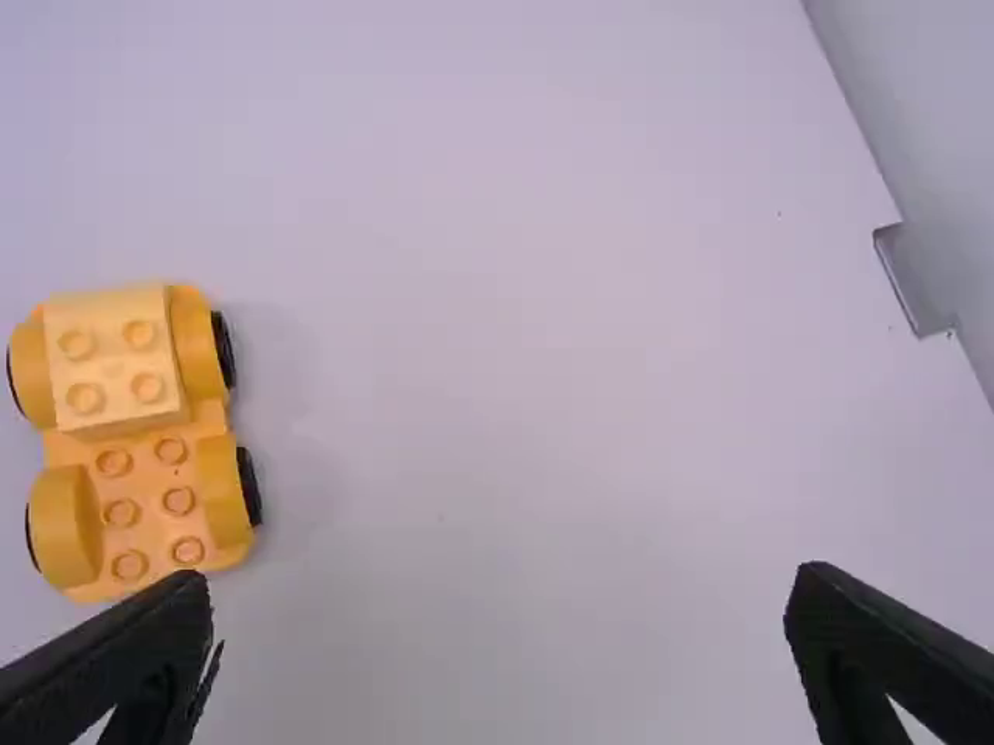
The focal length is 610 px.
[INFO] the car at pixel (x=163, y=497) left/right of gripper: left
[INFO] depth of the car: 18.6 cm
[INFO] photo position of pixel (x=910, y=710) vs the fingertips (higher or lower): lower
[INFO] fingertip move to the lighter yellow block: left: 11.4 cm / up: 0.0 cm / forward: 9.0 cm
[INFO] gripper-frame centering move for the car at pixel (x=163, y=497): left: 10.4 cm / down: 4.1 cm
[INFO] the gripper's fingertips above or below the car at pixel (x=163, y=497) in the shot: below
